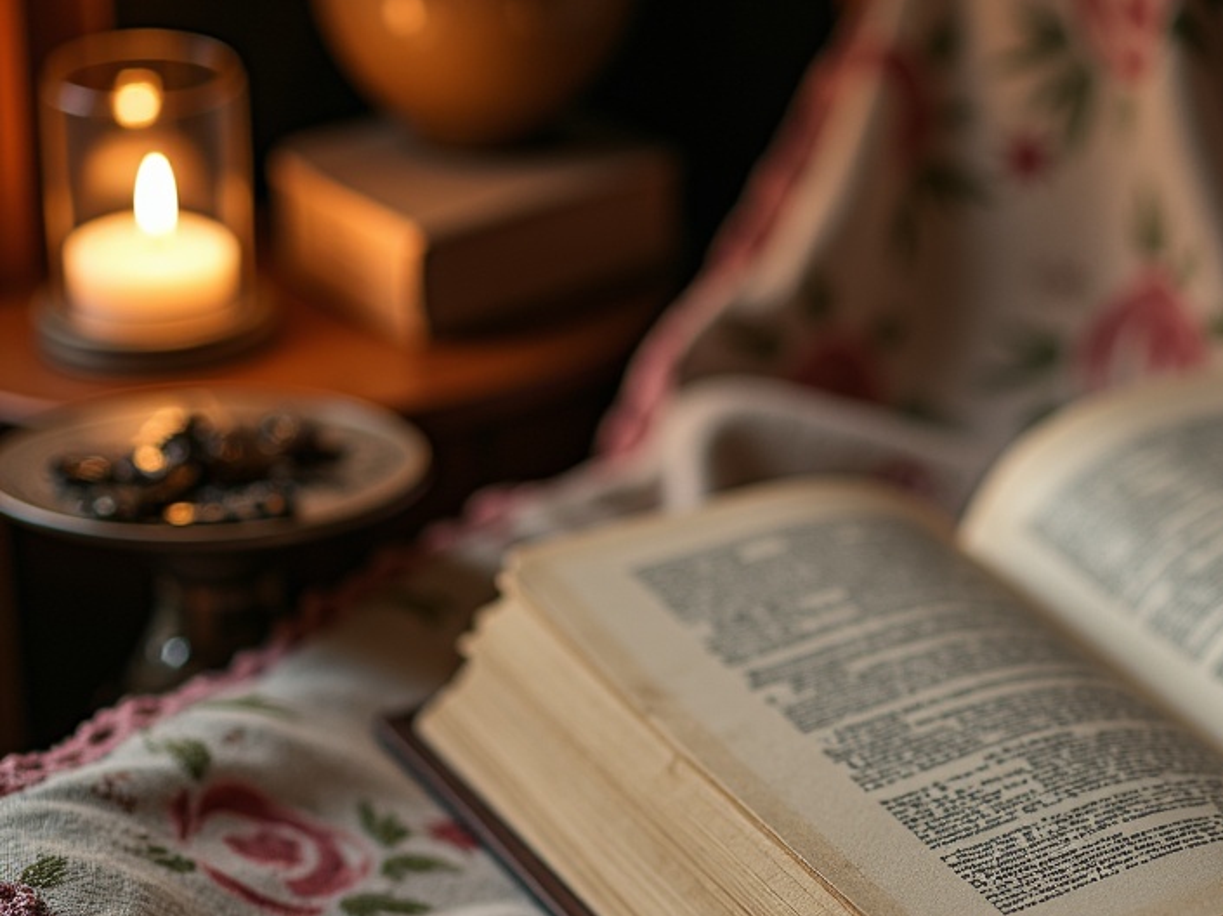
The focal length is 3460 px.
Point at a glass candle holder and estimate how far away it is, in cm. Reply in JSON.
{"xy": [146, 202], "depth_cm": 125.6}
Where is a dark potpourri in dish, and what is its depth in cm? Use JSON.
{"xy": [200, 471], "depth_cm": 110.4}
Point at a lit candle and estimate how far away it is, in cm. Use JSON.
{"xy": [151, 269], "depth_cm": 127.2}
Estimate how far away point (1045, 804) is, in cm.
95.9
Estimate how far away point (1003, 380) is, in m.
1.297
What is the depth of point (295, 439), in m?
1.128
